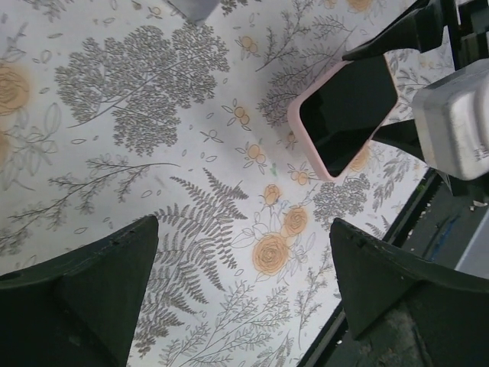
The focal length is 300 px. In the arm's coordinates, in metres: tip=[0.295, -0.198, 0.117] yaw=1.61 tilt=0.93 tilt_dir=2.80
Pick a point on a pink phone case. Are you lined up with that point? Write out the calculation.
Pink phone case: pixel (296, 124)
Where the gripper would land if lowered vertically: (184, 206)
Gap right in the image ≈ 0.071 m
Gap up in the image ≈ 0.065 m
Image right, in the arm's axes = (cos(yaw), sin(yaw)) = (cos(1.61), sin(1.61)) = (-0.039, 0.999)
Image up, in the arm's axes = (-sin(yaw), cos(yaw)) = (-0.999, -0.039)
Move = gap right * image right + gap up * image up = 0.071 * (-0.039, 0.999) + 0.065 * (-0.999, -0.039) = (-0.068, 0.068) m
Goal = tip + move = (0.295, -0.198) + (-0.068, 0.068) = (0.227, -0.130) m
Length of the move = sqrt((-0.068)^2 + 0.068^2) = 0.096 m
Lined up (within 0.02 m)? 0.096 >= 0.02, so no
